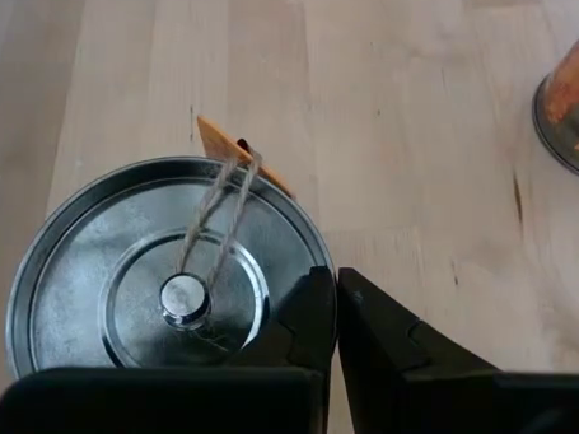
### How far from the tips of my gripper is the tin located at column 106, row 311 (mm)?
Around 67 mm.

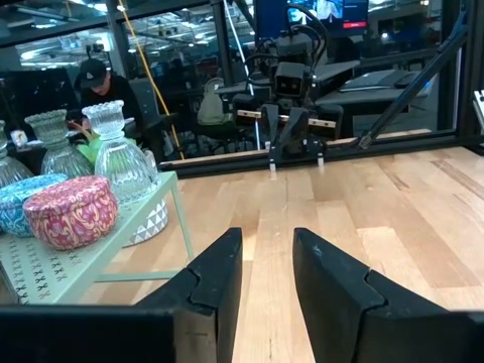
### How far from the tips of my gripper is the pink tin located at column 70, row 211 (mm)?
Around 172 mm.

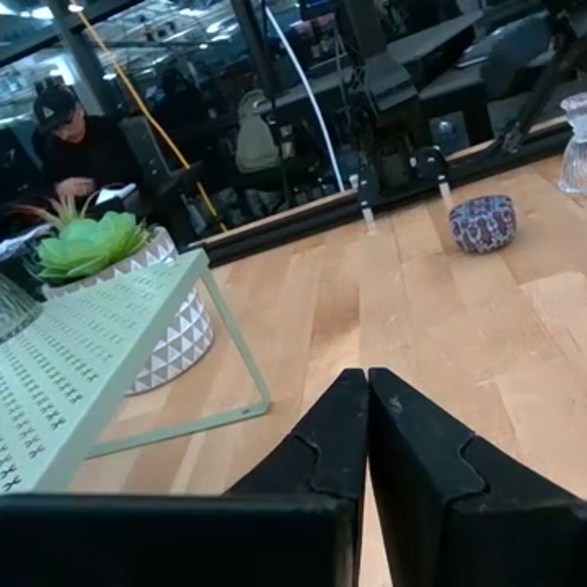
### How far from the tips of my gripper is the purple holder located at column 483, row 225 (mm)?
Around 437 mm.

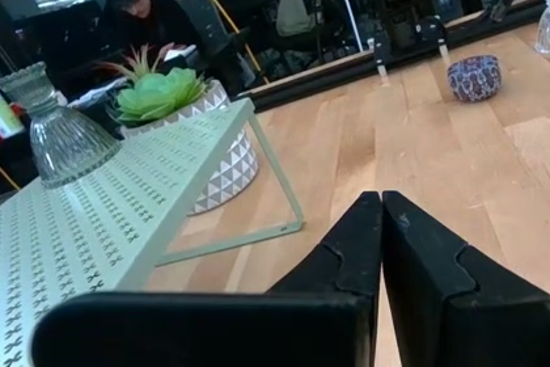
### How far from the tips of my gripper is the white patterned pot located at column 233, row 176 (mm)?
Around 444 mm.

